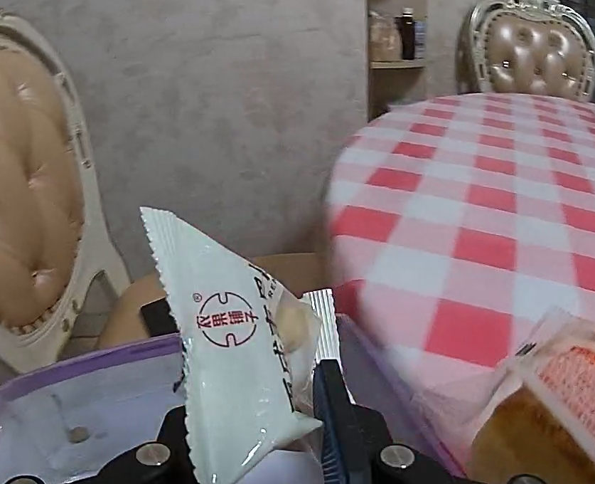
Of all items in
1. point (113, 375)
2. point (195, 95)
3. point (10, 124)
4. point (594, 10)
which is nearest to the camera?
point (113, 375)

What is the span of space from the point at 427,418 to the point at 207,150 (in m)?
0.979

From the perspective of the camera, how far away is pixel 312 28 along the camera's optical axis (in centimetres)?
96.5

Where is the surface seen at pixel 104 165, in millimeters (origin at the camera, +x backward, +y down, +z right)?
(-1060, -204, -502)

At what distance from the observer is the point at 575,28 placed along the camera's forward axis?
1211 mm

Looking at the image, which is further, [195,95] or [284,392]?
[195,95]

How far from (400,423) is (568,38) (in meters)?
1.594

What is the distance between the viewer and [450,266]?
322mm

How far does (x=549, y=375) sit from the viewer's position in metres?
0.107

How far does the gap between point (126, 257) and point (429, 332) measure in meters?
1.105

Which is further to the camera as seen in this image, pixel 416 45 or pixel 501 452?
pixel 416 45

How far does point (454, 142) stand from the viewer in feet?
1.942

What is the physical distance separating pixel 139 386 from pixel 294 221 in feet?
3.167

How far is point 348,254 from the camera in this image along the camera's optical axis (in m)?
0.344

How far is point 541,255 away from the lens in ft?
1.091

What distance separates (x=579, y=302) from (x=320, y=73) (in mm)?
888

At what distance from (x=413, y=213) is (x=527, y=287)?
137 millimetres

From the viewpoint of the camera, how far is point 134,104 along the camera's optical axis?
998mm

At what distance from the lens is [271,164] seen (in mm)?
1125

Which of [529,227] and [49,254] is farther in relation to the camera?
[49,254]

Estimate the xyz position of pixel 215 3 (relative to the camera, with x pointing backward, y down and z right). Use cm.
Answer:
(-90.8, -56.0, -18.3)

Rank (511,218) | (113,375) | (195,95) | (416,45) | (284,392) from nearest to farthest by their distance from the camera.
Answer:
(284,392)
(113,375)
(511,218)
(195,95)
(416,45)

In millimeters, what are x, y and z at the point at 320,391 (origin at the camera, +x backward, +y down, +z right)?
(-107, 38, 6)
